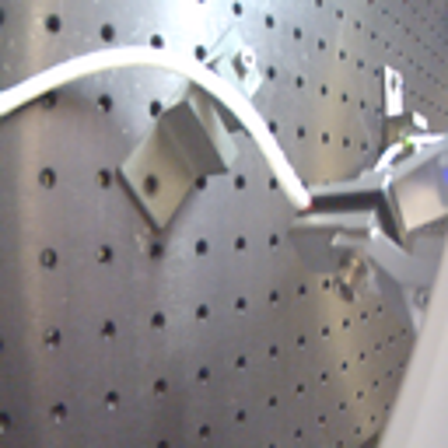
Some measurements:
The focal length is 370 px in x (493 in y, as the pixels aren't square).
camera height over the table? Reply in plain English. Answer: It's 15.5 centimeters up.
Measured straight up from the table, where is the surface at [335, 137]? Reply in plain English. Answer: It's 0.0 centimeters up.
